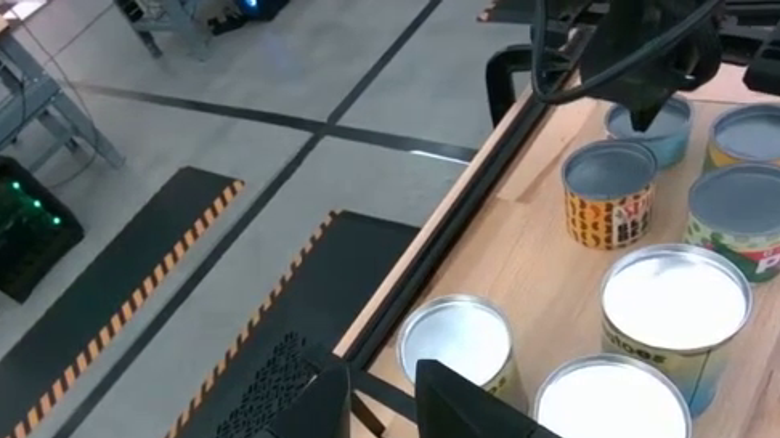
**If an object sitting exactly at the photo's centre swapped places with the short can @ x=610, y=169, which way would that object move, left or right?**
Right.

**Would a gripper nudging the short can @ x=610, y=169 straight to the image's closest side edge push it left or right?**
Right.

